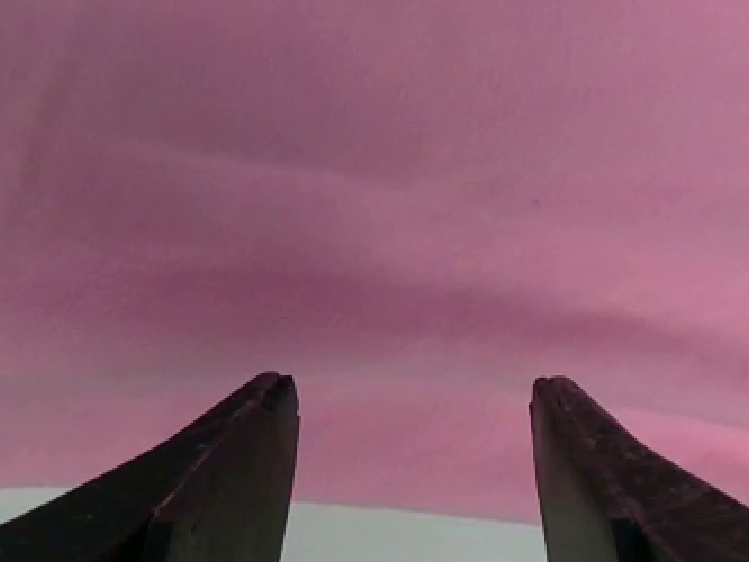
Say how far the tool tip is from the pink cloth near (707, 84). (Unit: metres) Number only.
0.094

